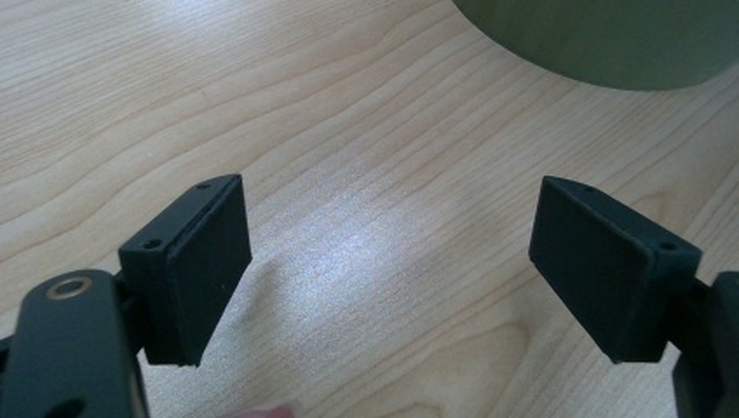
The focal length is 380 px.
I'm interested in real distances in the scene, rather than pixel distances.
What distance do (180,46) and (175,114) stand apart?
37 millimetres

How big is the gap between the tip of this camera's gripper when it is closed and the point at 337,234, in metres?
0.027

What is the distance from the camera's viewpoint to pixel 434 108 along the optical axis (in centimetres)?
15.3

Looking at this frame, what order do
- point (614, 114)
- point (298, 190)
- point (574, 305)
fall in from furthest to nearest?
point (614, 114) > point (298, 190) > point (574, 305)

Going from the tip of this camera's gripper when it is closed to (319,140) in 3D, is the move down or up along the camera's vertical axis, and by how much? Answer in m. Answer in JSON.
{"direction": "up", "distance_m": 0.021}

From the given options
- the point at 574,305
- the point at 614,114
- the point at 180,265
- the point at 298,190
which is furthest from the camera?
the point at 614,114

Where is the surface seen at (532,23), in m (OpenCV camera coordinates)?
(0.069, -0.078, 0.158)

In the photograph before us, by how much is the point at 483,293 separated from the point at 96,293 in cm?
10.1

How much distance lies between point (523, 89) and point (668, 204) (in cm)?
7.1

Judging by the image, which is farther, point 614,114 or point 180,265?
point 614,114

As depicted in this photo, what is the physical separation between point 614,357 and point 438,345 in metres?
0.047

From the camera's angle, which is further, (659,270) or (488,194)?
(488,194)

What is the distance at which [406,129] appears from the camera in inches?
5.81

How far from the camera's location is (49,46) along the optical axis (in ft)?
0.507

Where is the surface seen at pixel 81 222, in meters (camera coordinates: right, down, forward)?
(-0.094, 0.004, 0.122)

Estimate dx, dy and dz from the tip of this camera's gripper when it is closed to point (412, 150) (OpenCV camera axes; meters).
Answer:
(0.011, -0.018, 0.036)

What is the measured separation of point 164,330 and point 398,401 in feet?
0.215

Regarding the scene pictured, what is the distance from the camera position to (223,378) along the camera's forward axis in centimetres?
10.4

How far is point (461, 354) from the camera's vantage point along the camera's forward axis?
11.1 centimetres

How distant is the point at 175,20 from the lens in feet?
0.546

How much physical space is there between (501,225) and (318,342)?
0.237 feet

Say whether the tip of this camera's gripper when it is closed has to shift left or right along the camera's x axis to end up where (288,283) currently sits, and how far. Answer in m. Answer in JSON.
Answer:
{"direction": "left", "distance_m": 0.030}

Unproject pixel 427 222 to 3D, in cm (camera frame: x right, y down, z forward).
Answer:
(2.0, 0.4, 13.0)

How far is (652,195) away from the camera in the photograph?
0.463ft

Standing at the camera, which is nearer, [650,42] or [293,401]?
[293,401]

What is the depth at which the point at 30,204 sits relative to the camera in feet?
0.405

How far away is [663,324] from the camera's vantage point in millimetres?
73
